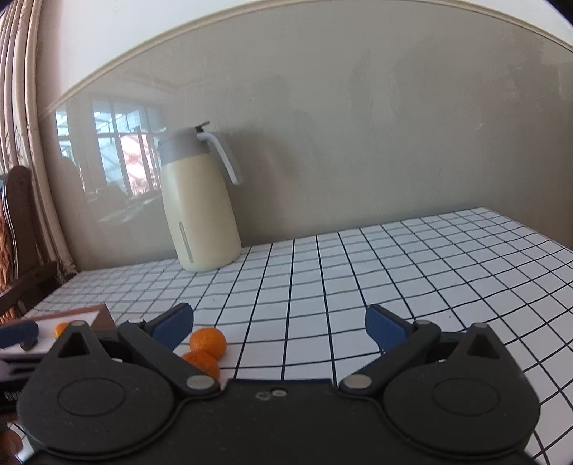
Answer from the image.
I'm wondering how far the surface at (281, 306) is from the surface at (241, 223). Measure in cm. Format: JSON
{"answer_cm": 29.9}
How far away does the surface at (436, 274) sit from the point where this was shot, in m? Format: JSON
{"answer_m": 0.318}
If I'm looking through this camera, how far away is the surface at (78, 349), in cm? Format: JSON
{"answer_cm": 6.6}
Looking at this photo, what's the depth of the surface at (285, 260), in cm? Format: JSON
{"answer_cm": 47.6}
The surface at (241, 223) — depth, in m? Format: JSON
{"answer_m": 0.597}
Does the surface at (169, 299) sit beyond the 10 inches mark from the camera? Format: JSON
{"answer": true}
